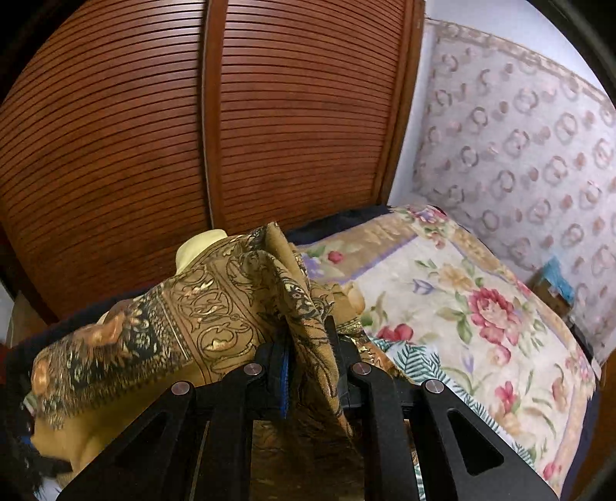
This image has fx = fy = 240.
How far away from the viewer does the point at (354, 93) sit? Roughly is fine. About 25 in
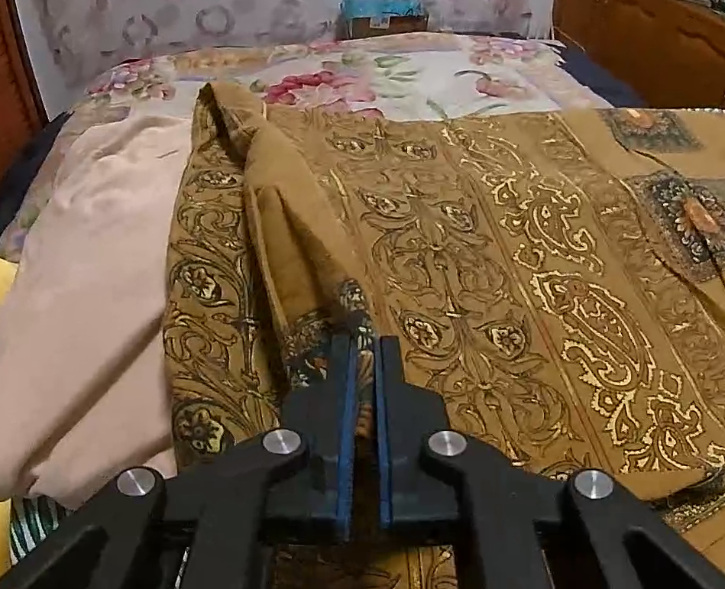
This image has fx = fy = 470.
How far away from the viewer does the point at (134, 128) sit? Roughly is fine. About 11 in
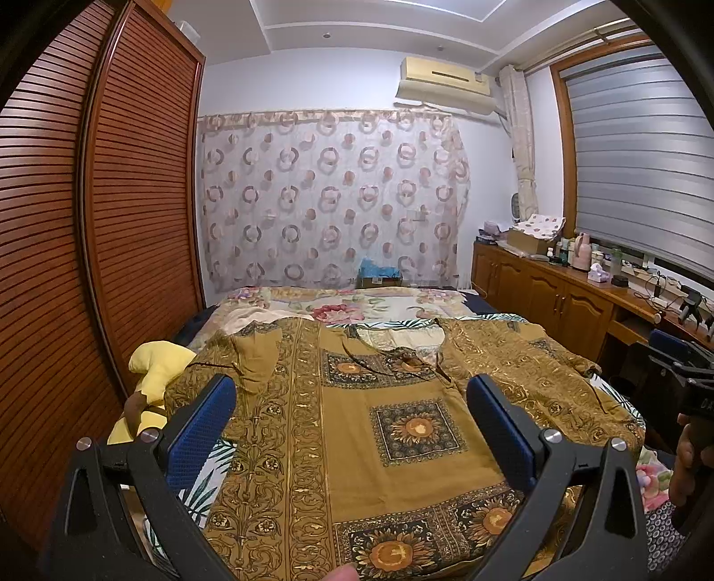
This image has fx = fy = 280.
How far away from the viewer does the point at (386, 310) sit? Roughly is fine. About 53 in
